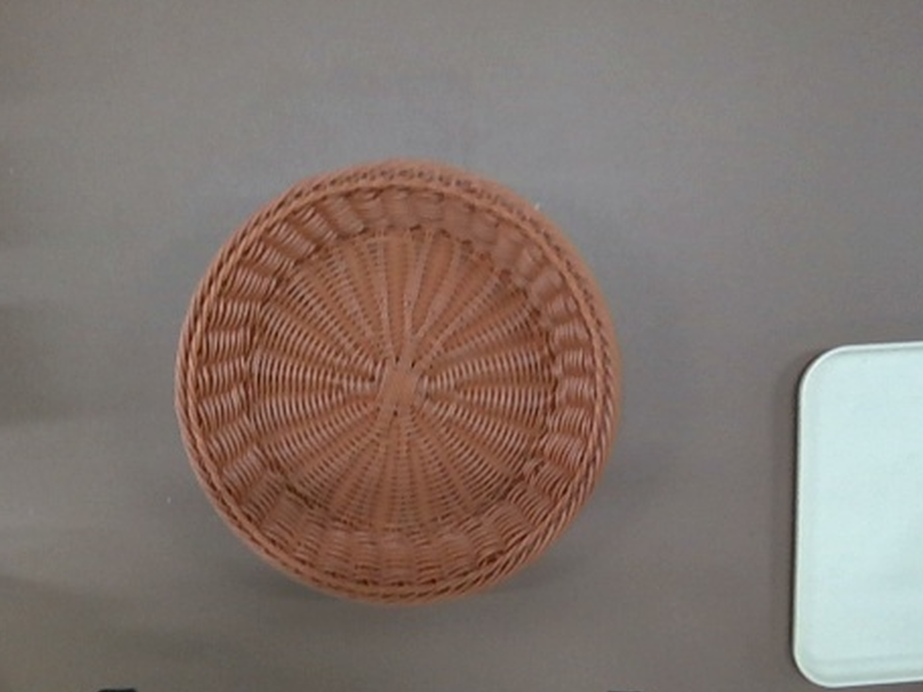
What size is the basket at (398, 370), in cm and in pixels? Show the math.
Real size ≈ 29.0 cm
Edge pixels: (241, 226), (554, 539)
Size in pixels = √((554 − 241)² + (539 − 226)²) = 443 px
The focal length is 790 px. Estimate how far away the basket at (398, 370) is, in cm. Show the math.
Depth = focal length × real size / size in pixels = 790 × 29.0 / 443 = 51.7 cm
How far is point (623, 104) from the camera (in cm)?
54.0
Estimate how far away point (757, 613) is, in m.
0.609
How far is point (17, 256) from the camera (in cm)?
55.3
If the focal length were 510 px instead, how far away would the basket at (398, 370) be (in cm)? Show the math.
Depth = focal length × real size / size in pixels = 510 × 29.0 / 443 = 33.4 cm
